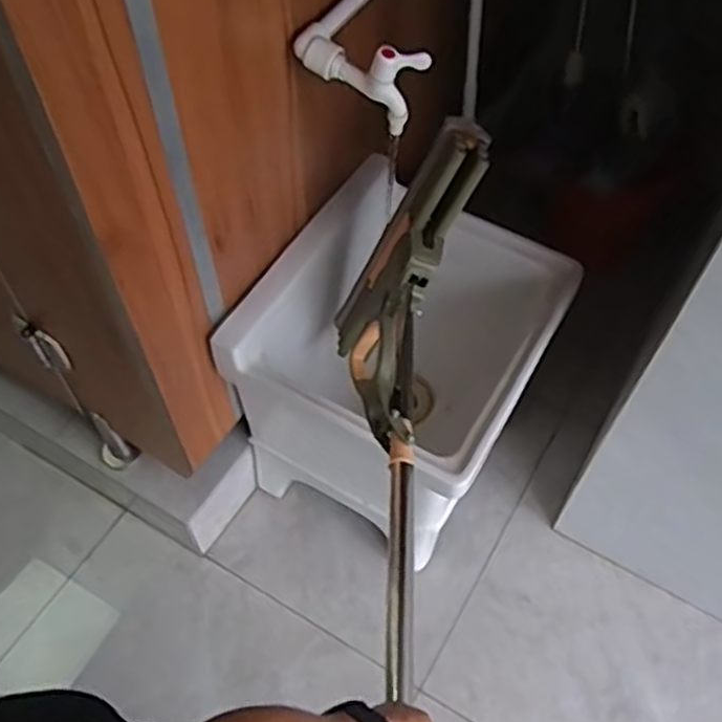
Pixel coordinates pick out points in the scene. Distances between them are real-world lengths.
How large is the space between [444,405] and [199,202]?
559mm

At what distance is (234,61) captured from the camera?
2.554 feet

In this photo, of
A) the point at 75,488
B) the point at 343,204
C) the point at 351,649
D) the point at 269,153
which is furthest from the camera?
the point at 75,488

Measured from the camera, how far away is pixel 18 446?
139.9 centimetres

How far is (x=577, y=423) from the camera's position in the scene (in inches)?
55.89

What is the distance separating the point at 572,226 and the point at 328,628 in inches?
35.22

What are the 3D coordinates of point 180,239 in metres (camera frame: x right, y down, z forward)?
(-0.197, -0.133, 0.836)

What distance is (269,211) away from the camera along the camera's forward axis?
0.97 meters

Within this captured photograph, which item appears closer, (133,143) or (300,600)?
(133,143)

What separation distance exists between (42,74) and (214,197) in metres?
0.28

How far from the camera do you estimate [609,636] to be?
1274 mm

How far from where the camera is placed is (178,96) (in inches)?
29.38

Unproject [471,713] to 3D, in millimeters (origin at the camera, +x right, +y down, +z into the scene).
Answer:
(175, 558, 1189)

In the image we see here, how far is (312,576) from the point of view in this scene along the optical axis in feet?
4.29

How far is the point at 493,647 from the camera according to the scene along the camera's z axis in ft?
3.97

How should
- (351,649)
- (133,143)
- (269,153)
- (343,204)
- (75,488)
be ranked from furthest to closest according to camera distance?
(75,488) → (351,649) → (343,204) → (269,153) → (133,143)

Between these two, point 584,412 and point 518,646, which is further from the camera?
point 584,412

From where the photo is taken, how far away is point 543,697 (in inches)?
46.52

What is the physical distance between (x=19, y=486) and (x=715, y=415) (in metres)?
1.16

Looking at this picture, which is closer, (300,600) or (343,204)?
(343,204)

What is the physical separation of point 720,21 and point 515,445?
2.683 ft

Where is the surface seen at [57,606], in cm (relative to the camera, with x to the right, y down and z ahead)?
(-51.8, 41.9, 130.9)

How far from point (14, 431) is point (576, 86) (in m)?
1.24
